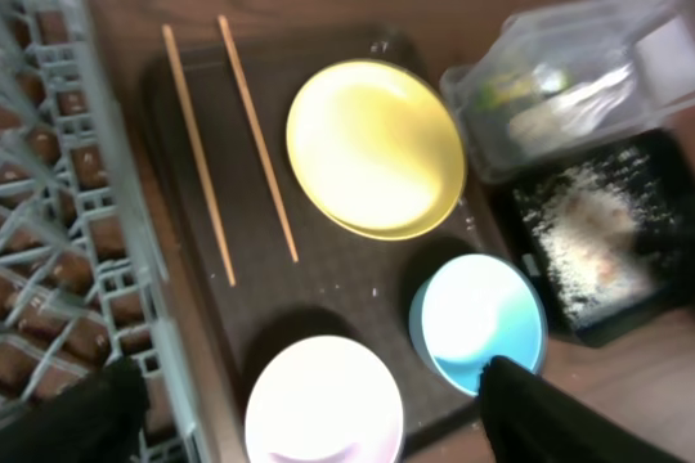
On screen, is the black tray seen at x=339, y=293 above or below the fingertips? Above
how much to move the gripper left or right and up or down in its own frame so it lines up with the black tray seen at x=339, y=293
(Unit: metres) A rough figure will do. Right: 0.03 metres, down: 0.14 metres
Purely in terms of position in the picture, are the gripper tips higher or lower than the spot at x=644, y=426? Higher
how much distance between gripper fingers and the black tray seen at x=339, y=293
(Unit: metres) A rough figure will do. ~0.28 metres
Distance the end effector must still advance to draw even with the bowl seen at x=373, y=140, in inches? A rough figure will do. ~14 inches
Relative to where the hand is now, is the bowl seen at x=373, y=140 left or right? Right
